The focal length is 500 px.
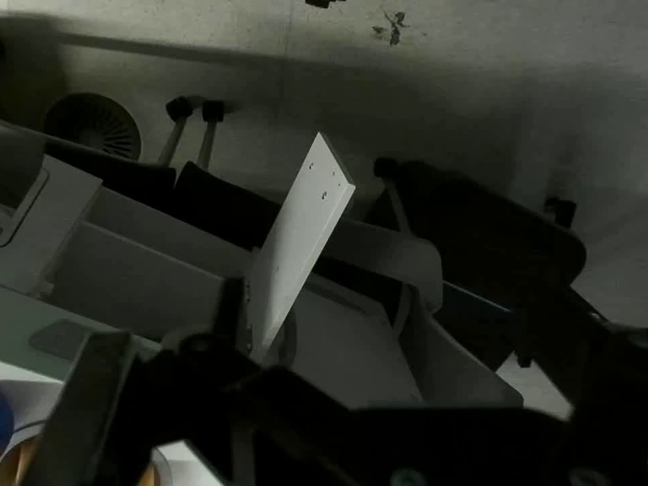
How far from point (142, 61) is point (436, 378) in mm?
928

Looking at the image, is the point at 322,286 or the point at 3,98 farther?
the point at 3,98

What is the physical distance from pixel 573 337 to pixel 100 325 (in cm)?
43.0

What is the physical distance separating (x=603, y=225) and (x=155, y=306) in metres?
1.285

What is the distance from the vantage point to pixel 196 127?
46.28 inches

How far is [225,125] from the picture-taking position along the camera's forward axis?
1193 millimetres

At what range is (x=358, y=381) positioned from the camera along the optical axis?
0.628m

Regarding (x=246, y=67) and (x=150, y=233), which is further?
(x=246, y=67)

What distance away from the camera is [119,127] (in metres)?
1.163

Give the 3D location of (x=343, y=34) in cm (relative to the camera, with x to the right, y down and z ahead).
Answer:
(4.4, -47.7, 113.5)

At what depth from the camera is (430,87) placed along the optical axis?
121.3 cm

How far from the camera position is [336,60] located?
3.801ft

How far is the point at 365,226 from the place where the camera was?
61.6cm

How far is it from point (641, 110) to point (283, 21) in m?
0.928

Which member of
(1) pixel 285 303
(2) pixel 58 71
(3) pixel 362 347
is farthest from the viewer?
(2) pixel 58 71

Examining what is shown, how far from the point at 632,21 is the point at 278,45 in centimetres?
82.9

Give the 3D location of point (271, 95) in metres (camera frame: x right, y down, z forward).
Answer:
(-0.127, -0.351, 1.174)

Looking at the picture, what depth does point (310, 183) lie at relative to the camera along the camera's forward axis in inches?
21.86

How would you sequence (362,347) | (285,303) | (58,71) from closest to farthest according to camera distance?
(285,303)
(362,347)
(58,71)

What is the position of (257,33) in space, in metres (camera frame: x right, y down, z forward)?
(-0.150, -0.472, 1.110)

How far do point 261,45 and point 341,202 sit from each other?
2.660 feet

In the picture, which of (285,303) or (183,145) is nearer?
(285,303)

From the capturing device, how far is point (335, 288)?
0.798 meters
